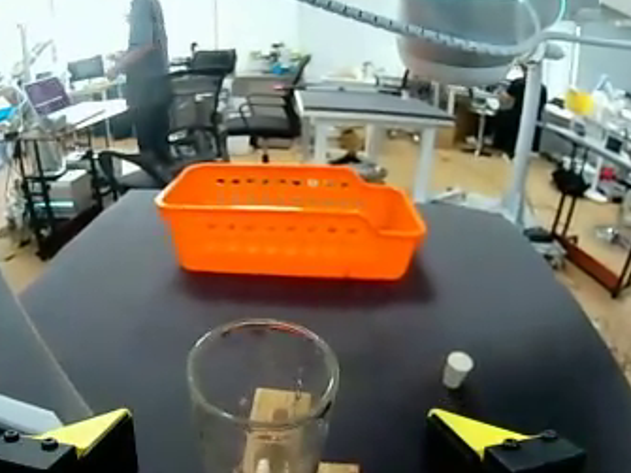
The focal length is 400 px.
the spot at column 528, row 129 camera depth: 211 centimetres
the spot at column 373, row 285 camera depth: 44 centimetres
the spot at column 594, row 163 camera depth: 363 centimetres
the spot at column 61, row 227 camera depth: 206 centimetres
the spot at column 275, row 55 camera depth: 367 centimetres
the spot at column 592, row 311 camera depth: 168 centimetres
